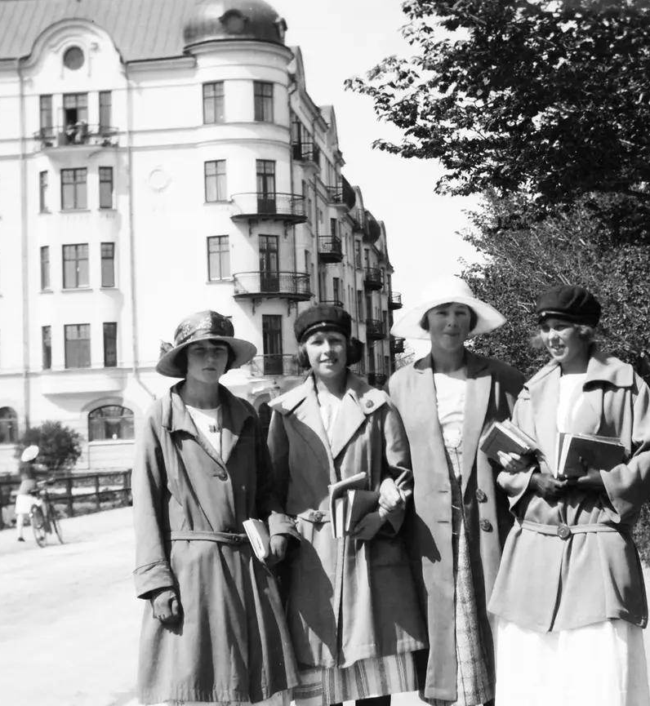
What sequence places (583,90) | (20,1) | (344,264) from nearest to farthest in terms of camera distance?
1. (583,90)
2. (20,1)
3. (344,264)

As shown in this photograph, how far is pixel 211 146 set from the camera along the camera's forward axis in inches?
1759

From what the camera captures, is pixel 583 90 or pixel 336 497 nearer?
pixel 336 497

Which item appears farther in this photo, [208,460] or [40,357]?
[40,357]

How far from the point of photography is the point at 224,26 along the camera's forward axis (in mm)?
43866

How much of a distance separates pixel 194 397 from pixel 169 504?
0.47m

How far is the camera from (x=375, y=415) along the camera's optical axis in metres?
5.31

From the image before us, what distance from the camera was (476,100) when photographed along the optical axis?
9.86 m

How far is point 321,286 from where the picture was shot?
49.4 meters

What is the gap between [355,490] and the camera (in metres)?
5.10

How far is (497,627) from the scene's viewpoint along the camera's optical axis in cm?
510

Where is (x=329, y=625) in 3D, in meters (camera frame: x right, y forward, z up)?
(0.02, 5.04, -1.12)

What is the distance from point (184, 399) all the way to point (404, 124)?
5.72 meters

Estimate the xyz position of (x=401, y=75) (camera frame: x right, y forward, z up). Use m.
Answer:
(0.63, 10.12, 2.28)

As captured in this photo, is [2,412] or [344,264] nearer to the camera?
[2,412]

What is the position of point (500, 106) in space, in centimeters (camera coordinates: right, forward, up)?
(137, 960, 193)

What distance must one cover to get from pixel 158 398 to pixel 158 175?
41333mm

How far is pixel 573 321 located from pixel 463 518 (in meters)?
0.96

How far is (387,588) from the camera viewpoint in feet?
16.8

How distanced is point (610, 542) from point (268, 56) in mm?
41000

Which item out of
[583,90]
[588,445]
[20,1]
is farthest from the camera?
[20,1]

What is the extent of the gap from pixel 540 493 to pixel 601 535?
0.31 meters

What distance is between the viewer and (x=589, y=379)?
5.07 metres
